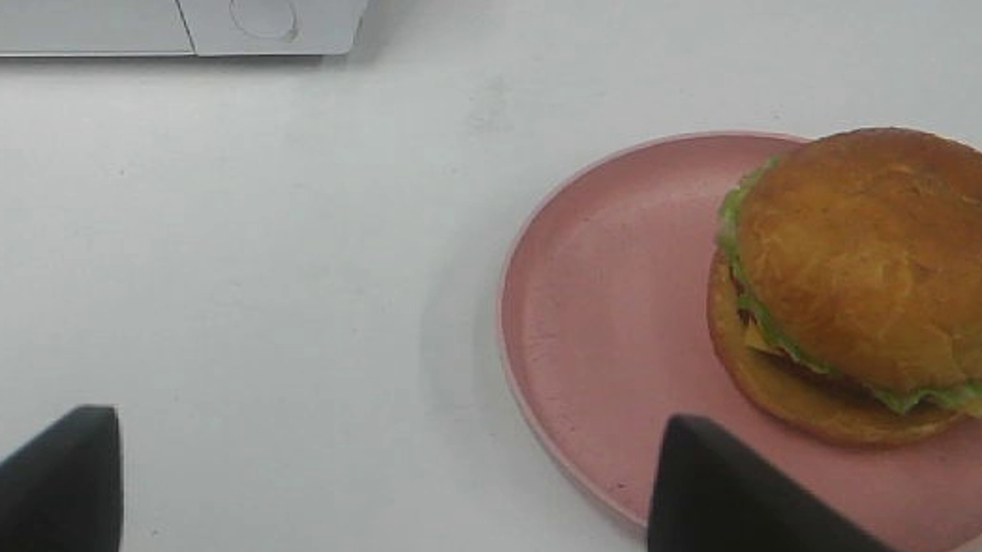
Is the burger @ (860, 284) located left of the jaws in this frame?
No.
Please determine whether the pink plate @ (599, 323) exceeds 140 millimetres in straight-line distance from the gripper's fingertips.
Yes.
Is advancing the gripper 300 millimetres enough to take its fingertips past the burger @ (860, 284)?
Yes.
